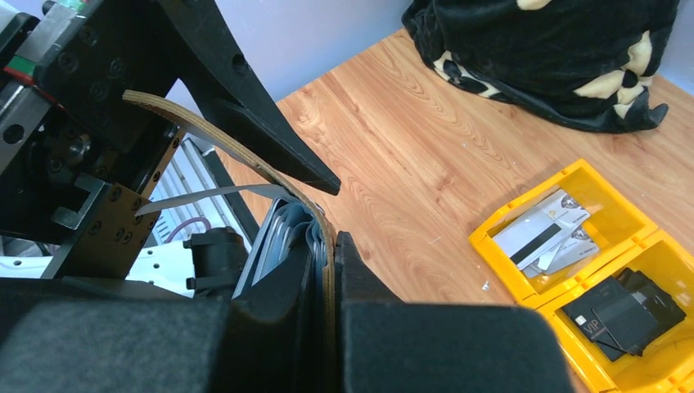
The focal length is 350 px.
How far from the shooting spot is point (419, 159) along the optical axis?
0.585 meters

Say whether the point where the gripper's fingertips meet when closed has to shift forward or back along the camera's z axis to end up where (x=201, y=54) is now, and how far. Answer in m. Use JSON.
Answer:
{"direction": "back", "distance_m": 0.022}

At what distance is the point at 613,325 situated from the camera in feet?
1.429

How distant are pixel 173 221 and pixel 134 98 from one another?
52.0 centimetres

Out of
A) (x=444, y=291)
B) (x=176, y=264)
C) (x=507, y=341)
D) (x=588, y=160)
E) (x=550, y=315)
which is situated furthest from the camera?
(x=588, y=160)

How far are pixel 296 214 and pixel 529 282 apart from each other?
460 millimetres

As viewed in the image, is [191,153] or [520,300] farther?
[191,153]

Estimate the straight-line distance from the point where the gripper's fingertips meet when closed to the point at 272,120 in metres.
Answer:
0.059

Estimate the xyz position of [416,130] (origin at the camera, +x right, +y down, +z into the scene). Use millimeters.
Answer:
(125, -110, 609)

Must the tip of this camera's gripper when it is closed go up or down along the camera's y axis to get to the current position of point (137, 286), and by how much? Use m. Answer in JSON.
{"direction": "down", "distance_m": 0.021}

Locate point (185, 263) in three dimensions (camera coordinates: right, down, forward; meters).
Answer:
(-0.177, 0.077, 0.391)

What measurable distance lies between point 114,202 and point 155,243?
1.605 ft

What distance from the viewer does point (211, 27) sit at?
0.128m

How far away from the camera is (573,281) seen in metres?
0.405

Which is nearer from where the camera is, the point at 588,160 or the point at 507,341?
the point at 507,341

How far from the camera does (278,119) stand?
158mm

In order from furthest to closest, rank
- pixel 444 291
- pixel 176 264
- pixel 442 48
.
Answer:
pixel 442 48 → pixel 444 291 → pixel 176 264

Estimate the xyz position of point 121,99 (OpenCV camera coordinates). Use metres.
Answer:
(-0.079, -0.034, 0.124)

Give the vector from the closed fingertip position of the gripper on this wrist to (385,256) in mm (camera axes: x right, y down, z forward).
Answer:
(69, 73, 375)

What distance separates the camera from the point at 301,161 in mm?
169

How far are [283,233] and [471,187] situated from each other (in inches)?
19.28

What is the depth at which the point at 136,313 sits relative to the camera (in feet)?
0.109

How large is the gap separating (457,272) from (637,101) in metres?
0.380

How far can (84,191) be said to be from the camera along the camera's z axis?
136 mm

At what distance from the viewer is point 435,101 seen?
629mm

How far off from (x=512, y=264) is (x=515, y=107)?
11.59 inches

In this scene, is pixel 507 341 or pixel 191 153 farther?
pixel 191 153
